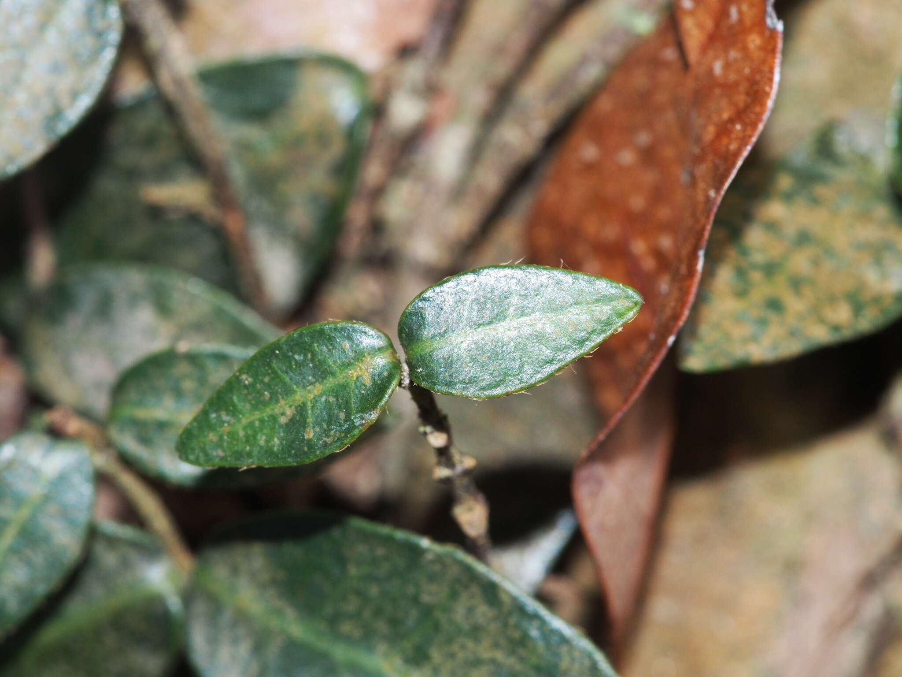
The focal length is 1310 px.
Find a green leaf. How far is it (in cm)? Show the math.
Position in the image: (268, 164)
Endpoints: (60, 235), (368, 124)
Size in pixels = √((368 - 60)² + (235 - 124)²) = 327 px
Actual size ≈ 2.5 cm
Distance from the camera = focal length · actual size / size in pixels = 1310 · 2.5 / 327 = 10.0 cm
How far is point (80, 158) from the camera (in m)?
0.100
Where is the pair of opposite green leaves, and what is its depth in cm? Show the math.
Position in the image: (437, 348)
Endpoints: (177, 446), (628, 287)
Size in pixels = √((628 - 177)² + (446 - 287)²) = 478 px
Actual size ≈ 2.3 cm
Distance from the camera = focal length · actual size / size in pixels = 1310 · 2.3 / 478 = 6.3 cm
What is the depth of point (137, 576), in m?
0.089
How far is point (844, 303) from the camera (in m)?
0.088
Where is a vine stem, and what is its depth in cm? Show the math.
Position in the image: (453, 468)
Endpoints: (406, 366), (487, 560)
Size in pixels = √((487 - 406)² + (560 - 366)²) = 210 px
Actual size ≈ 1.2 cm
Distance from the camera = focal length · actual size / size in pixels = 1310 · 1.2 / 210 = 7.5 cm
